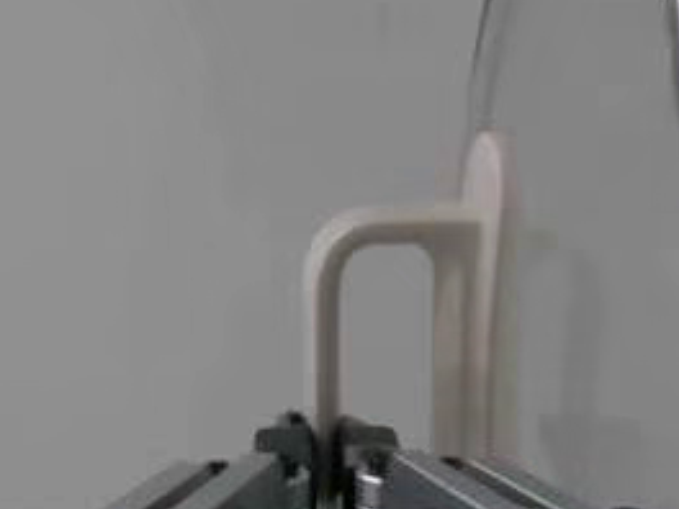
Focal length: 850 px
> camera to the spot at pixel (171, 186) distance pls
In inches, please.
20.7 in.
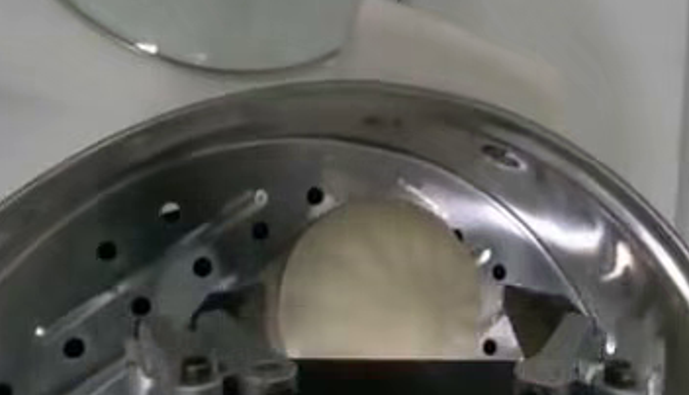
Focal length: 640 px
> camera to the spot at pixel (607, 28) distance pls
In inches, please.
19.3 in.
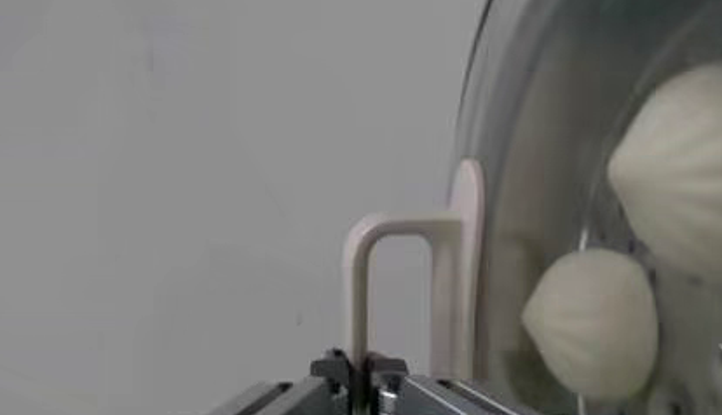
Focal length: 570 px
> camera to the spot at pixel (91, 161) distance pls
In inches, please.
19.2 in.
